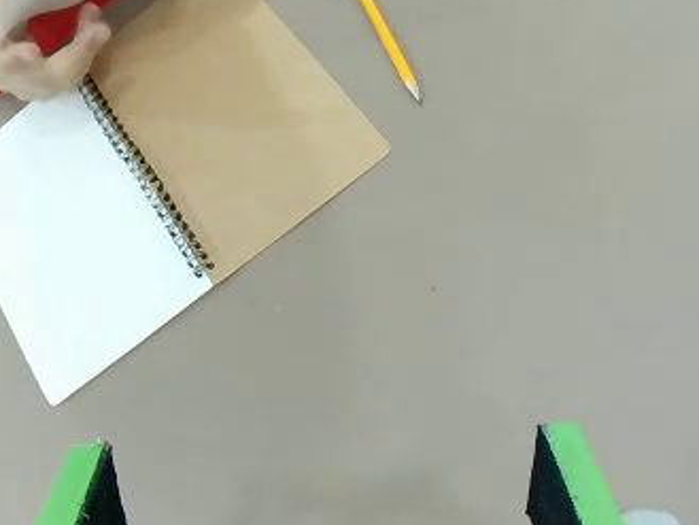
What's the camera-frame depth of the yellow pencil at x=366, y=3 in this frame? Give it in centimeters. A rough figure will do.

49

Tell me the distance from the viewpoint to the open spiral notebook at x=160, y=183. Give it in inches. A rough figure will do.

20

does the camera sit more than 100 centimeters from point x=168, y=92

no

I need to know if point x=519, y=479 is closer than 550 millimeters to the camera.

yes

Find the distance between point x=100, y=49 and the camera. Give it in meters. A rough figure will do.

0.53

